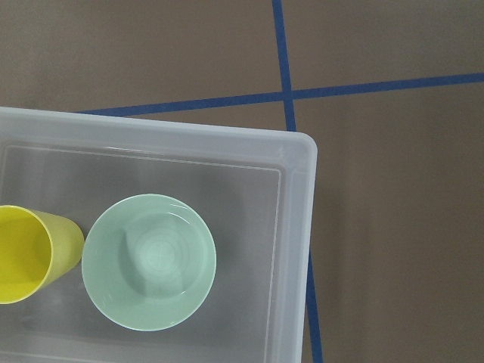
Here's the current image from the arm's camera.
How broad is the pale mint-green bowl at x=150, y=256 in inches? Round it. The width of the pale mint-green bowl at x=150, y=256 is 5 inches.
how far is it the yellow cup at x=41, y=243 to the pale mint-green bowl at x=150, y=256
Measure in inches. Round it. The direct distance between the yellow cup at x=41, y=243 and the pale mint-green bowl at x=150, y=256 works out to 4 inches.
